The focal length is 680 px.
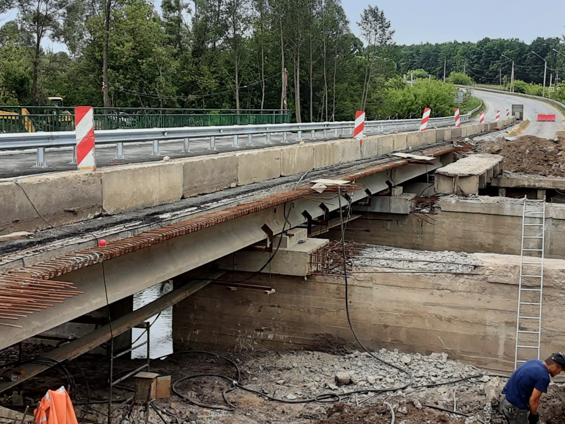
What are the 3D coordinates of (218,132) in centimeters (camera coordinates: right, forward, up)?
(-155, 1635, 193)

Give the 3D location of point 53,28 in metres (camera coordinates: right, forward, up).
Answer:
(-17.81, 51.75, 14.28)

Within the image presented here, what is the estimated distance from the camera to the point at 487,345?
14.9 m

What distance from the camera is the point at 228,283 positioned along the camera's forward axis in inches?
610

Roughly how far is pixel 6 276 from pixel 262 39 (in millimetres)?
55433

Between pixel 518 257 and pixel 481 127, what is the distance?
3334cm

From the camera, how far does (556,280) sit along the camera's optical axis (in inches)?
580

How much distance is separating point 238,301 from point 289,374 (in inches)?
103

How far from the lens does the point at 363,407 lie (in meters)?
11.4

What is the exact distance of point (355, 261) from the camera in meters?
16.0

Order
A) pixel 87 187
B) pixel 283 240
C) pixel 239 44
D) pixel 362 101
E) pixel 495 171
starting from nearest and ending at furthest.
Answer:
pixel 87 187 < pixel 283 240 < pixel 495 171 < pixel 239 44 < pixel 362 101

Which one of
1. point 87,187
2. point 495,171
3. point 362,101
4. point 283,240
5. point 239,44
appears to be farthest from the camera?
point 362,101

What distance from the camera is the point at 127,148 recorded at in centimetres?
1792

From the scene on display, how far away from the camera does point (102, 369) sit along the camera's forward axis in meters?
13.8

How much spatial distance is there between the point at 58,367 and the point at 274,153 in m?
6.38

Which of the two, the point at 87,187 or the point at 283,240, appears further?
the point at 283,240

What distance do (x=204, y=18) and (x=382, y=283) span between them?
47.6m

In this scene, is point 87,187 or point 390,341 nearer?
point 87,187

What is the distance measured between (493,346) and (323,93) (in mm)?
54733

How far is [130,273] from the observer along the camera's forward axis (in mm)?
9302

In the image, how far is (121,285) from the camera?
29.8ft

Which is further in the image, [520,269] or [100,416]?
[520,269]

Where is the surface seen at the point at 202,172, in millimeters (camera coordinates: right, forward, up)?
(-1469, 12368, 729)
